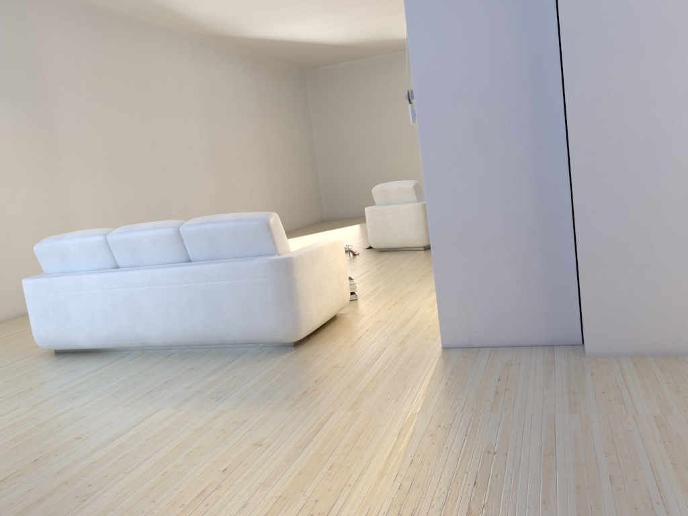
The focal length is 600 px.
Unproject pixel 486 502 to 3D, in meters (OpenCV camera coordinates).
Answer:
(0.42, 0.71, 1.74)

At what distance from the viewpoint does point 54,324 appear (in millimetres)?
4131

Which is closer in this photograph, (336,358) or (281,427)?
(281,427)

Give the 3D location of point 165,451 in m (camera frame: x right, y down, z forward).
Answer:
(-0.71, 0.77, 2.38)

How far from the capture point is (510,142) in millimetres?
2962

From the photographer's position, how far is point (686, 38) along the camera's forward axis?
2.49 m

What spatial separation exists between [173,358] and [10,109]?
4.11 meters

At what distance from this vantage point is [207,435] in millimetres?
2486

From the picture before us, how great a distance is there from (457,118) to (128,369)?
7.96ft

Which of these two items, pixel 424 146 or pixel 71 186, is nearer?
pixel 424 146

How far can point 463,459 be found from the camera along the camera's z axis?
6.59 feet

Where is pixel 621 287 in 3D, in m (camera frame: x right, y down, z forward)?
(1.27, 0.14, 2.73)

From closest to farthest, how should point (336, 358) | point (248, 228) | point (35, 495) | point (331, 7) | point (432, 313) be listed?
point (35, 495) < point (336, 358) < point (248, 228) < point (432, 313) < point (331, 7)

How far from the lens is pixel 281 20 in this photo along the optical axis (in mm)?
9527

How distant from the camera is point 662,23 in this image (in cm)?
250

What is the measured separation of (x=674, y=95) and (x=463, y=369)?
1522 mm

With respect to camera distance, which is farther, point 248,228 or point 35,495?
point 248,228

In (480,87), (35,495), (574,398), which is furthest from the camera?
(480,87)

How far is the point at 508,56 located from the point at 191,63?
7686mm

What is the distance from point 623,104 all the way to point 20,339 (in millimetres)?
4779

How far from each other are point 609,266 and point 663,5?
1.13 m

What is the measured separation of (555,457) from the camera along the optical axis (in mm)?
1947

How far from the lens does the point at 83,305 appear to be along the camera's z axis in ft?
13.2
